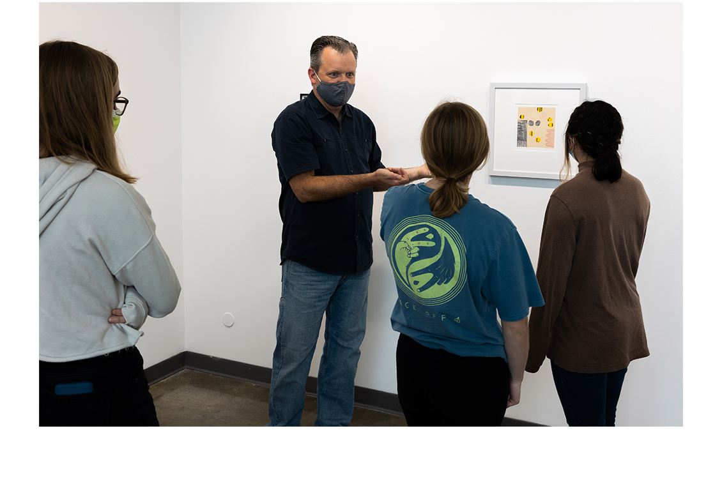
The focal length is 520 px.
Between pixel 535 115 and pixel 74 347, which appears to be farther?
pixel 535 115

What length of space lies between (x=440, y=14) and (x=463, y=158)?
4.83 feet

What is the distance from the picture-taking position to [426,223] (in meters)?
1.44

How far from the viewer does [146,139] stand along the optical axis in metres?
3.12

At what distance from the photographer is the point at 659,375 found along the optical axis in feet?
7.79

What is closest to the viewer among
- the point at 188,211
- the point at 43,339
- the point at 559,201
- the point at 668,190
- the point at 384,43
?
the point at 43,339

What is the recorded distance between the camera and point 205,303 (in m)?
3.48

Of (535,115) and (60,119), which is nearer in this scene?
(60,119)

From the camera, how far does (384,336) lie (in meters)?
2.92

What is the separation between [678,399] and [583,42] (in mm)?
1673

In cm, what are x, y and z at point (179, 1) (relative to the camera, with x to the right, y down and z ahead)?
(-114, -150, 326)

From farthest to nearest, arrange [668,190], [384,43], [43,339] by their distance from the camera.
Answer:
[384,43]
[668,190]
[43,339]

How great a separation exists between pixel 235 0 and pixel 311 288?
1917mm

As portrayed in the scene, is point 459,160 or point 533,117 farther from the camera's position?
point 533,117

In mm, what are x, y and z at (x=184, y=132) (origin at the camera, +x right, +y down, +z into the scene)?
(-1148, -696, 3367)

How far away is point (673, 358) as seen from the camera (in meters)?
2.34

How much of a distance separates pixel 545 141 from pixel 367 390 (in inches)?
65.4

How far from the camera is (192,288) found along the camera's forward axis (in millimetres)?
3502

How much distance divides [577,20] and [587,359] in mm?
1546

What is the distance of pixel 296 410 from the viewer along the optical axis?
2.39m

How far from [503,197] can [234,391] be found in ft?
6.50

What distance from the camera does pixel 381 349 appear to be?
2928 millimetres

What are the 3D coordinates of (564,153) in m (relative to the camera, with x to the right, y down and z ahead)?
(0.95, -0.40, 2.41)
